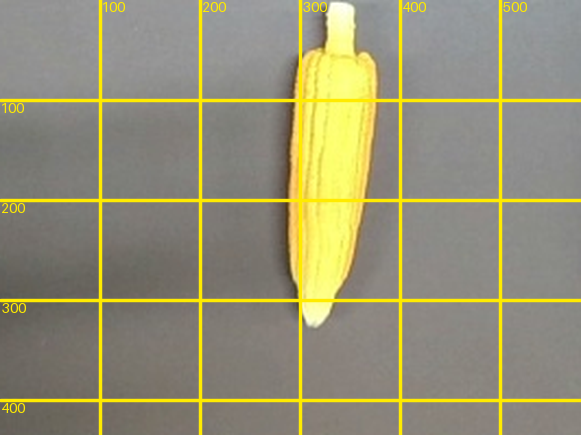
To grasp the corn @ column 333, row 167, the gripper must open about 5 cm.
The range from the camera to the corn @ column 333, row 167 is 53 cm.
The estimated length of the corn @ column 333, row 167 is 21 cm.
